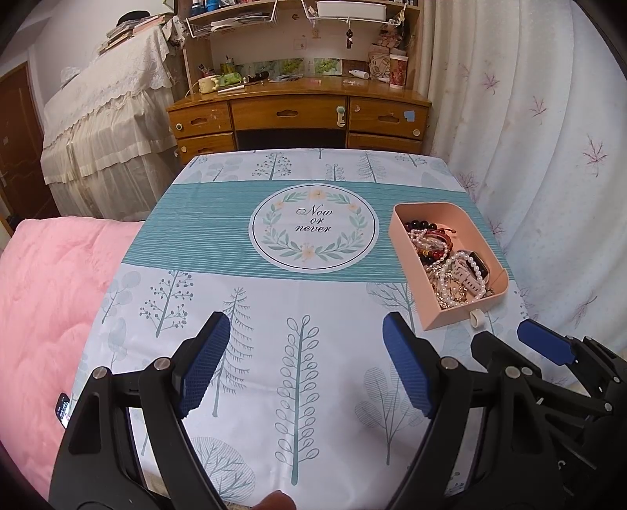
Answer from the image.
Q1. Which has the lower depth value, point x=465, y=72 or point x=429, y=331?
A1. point x=429, y=331

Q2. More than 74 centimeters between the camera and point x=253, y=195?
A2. No

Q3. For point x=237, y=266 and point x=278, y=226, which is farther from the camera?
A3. point x=278, y=226

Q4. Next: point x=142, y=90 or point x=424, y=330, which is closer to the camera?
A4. point x=424, y=330

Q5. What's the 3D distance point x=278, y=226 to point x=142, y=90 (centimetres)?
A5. 116.8

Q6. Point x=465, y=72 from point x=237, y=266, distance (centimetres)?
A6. 88.2

